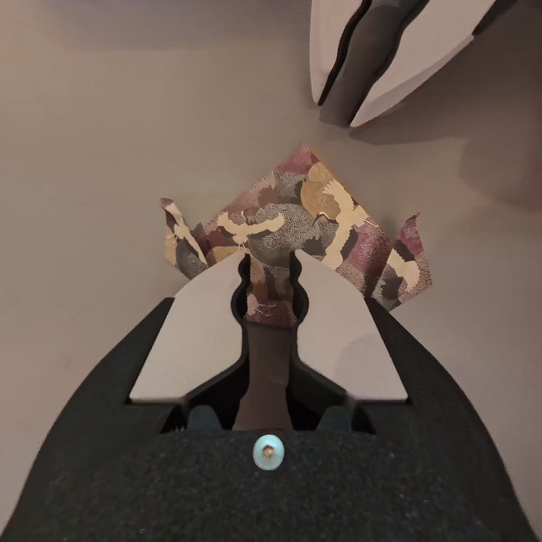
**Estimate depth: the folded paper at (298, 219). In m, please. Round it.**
0.15 metres.

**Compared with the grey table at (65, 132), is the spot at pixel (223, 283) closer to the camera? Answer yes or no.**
Yes.

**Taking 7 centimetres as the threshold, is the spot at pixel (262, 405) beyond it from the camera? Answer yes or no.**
Yes.

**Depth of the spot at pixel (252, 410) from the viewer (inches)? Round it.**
6 inches.

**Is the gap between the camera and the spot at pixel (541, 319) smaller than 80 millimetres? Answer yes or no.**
No.

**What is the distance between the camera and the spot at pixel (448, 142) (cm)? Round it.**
15 centimetres.

